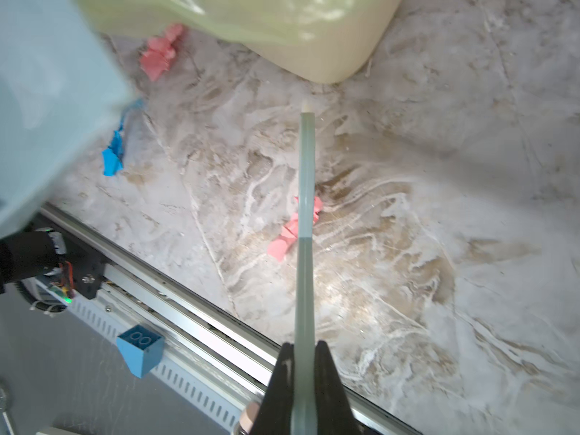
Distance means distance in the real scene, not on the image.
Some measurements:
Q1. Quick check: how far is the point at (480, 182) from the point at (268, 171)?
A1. 8.4in

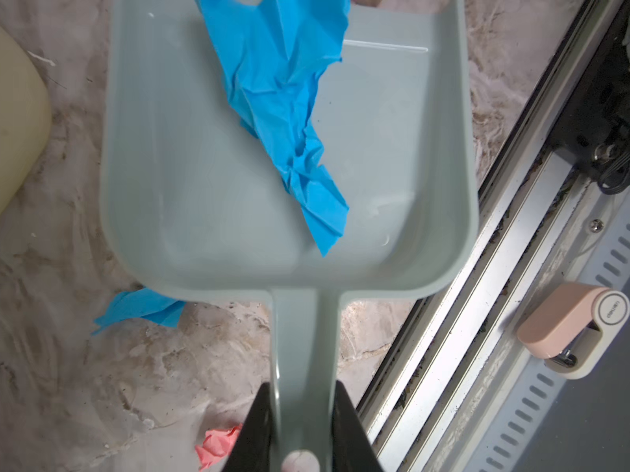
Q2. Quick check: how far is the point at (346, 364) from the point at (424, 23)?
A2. 7.9in

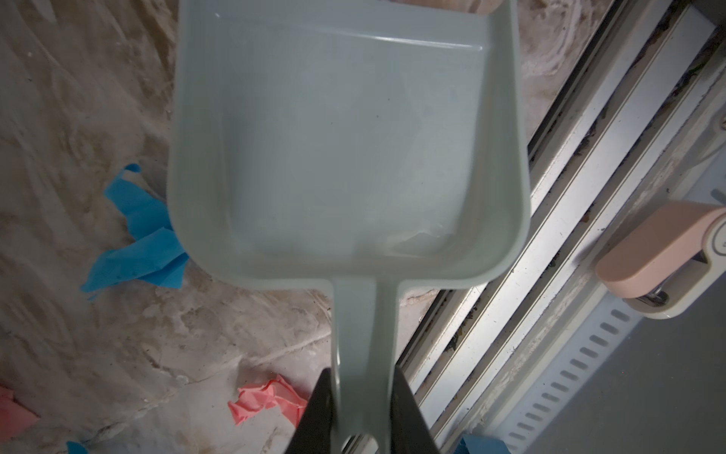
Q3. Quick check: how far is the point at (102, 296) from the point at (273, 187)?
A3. 6.1in

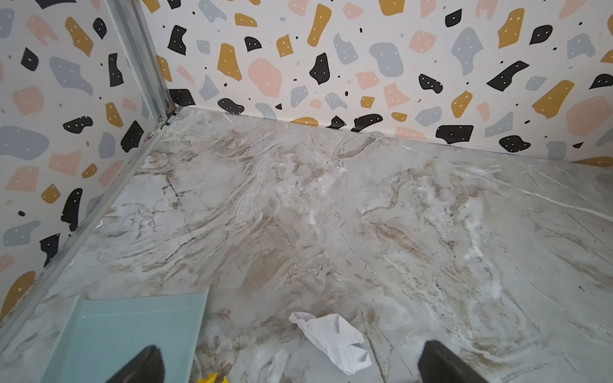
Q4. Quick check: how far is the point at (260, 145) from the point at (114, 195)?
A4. 8.6in

